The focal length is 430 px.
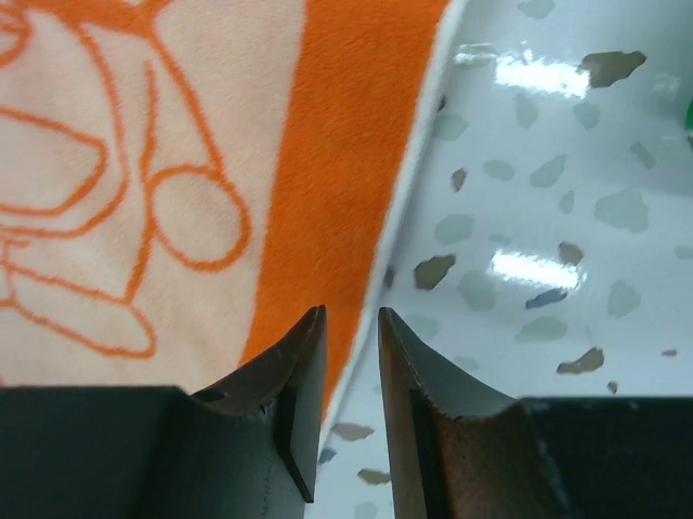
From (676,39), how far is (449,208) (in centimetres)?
8.7

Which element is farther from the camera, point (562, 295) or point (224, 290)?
point (224, 290)

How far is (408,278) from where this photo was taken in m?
0.179

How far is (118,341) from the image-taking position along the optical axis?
0.217 metres

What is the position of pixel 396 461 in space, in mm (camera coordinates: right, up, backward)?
(10, -45, -98)

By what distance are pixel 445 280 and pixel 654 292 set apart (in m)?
0.078

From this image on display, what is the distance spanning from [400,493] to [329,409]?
0.120 metres

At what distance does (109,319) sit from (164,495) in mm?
209

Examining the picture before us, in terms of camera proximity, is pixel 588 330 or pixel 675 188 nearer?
pixel 675 188

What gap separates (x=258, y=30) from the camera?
154 mm

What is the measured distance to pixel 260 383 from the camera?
81 mm

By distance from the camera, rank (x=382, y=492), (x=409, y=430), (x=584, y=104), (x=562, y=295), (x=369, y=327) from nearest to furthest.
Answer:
(x=409, y=430), (x=584, y=104), (x=562, y=295), (x=369, y=327), (x=382, y=492)

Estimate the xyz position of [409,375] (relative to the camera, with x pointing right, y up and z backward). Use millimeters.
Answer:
(11, -22, -86)

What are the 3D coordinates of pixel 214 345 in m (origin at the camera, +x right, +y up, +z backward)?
(-0.068, -0.038, -0.206)

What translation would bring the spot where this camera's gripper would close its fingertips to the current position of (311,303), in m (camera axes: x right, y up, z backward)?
(-0.018, 0.002, -0.036)

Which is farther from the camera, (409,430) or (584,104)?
(584,104)

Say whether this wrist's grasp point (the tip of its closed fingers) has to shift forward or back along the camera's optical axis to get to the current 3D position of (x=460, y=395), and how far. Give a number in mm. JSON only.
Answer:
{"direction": "back", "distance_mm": 75}

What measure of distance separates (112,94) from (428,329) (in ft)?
0.544

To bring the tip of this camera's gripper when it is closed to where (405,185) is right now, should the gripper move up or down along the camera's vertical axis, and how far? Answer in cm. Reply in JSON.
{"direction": "up", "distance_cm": 4.9}

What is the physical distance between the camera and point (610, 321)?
0.168 metres

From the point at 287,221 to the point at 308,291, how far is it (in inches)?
1.24

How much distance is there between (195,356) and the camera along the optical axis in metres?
0.210

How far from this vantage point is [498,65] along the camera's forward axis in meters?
0.144

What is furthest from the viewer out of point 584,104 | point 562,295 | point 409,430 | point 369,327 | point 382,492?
point 382,492

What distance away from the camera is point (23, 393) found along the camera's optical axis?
3.4 cm

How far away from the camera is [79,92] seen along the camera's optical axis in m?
0.177

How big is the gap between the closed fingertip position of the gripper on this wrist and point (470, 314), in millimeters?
58
